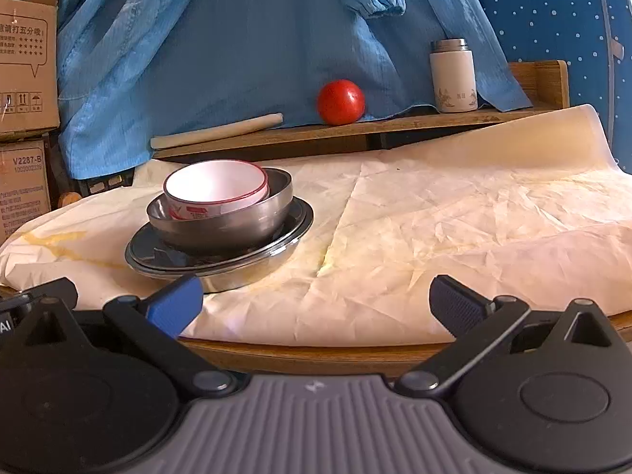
Prompt: Would the white thermos be on the right or left hand side of a person looking over the camera's shoulder?
a) left
b) right
Response: b)

Prompt: If a sheet slid horizontally across the camera's lens and covered the white thermos before the red tomato located at column 341, row 102, which side did it come in from, left or right?
a) left
b) right
Response: b)

Prompt: Which of the red tomato located at column 341, row 102 or the pale rolling pin would a right-to-left scan of the image pass over second?
a) the pale rolling pin
b) the red tomato
Response: a)

